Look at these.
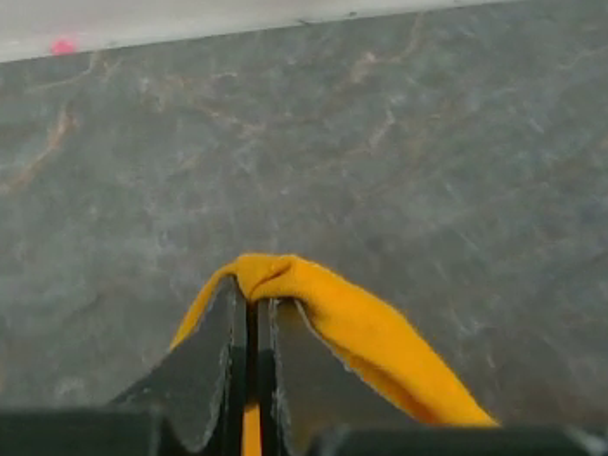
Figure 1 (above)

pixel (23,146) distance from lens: 54.1 cm.
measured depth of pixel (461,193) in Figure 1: 60.2 cm.
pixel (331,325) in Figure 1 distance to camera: 13.5 cm.
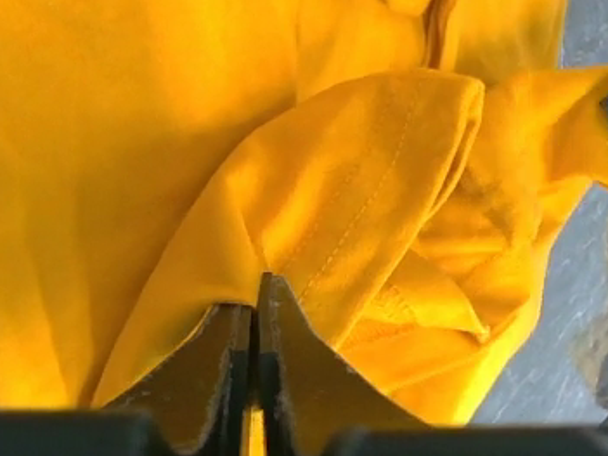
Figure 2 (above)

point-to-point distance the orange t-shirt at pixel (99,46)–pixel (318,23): 6.6 cm.
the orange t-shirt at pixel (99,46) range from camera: 13.4 cm.
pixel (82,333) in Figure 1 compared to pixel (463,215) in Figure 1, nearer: Pixel (82,333) in Figure 1.
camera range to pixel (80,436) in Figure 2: 3.3 cm.
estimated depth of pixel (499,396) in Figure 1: 54.7 cm.
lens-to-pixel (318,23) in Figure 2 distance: 17.8 cm.
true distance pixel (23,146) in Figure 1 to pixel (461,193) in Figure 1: 37.4 cm.
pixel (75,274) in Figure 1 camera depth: 51.5 cm.
